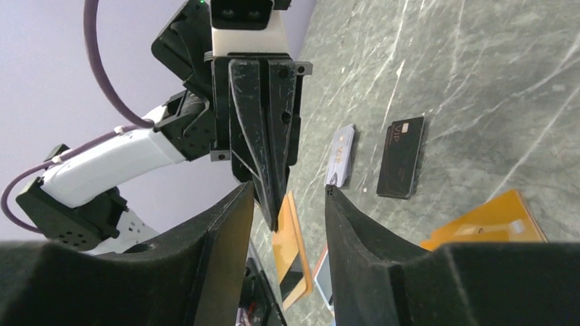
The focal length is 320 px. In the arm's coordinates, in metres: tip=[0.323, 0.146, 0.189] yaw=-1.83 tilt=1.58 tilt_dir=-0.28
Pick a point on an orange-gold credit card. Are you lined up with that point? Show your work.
Orange-gold credit card: at (288, 246)
Where the gripper would land, going straight down: (530, 258)
Error right in the image ≈ -0.056 m
Error up in the image ≈ 0.000 m
Image right, in the arm's axes = (cos(yaw), sin(yaw)) = (cos(-1.83), sin(-1.83)) = (-0.256, -0.967)
Image up, in the arm's axes = (-sin(yaw), cos(yaw)) = (0.967, -0.256)
Move = error right × image right + error up × image up = -0.056 × (-0.256, -0.967) + 0.000 × (0.967, -0.256) = (0.014, 0.054) m
Target = tip + move = (0.323, 0.146) + (0.014, 0.054) = (0.337, 0.200) m
Length of the move = √(0.014² + 0.054²) = 0.056 m
Lined up (within 0.02 m)? 0.056 ≥ 0.02, so no
